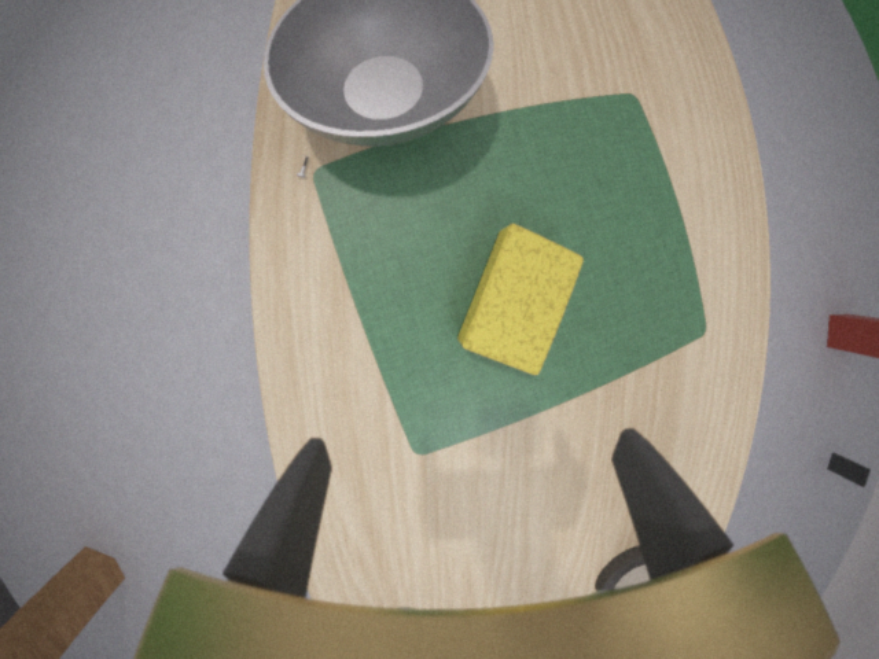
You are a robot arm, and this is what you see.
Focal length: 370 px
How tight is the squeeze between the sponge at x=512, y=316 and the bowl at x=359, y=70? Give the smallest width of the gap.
approximately 8 centimeters
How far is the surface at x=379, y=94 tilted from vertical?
approximately 90°
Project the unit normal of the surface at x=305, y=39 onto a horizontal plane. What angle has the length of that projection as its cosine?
approximately 26°
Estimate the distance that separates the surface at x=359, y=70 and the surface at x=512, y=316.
approximately 24 centimeters
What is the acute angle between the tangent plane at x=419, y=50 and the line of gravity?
approximately 52°
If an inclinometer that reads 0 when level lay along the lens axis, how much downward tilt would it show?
approximately 82°
